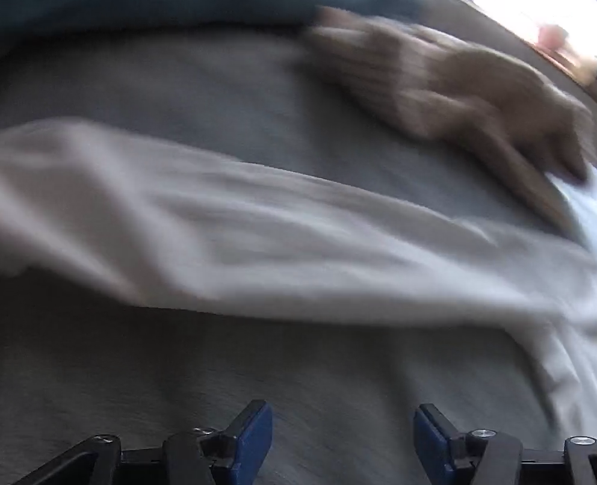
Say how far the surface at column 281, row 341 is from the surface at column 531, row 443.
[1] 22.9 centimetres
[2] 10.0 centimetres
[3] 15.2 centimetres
[3] 15.2 centimetres
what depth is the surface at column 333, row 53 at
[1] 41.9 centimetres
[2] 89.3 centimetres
[1] 41.9 centimetres
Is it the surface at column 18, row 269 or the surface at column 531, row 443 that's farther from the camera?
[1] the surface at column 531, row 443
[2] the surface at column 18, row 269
[1] the surface at column 531, row 443
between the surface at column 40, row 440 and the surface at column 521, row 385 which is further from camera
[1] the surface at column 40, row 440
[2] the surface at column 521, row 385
[2] the surface at column 521, row 385
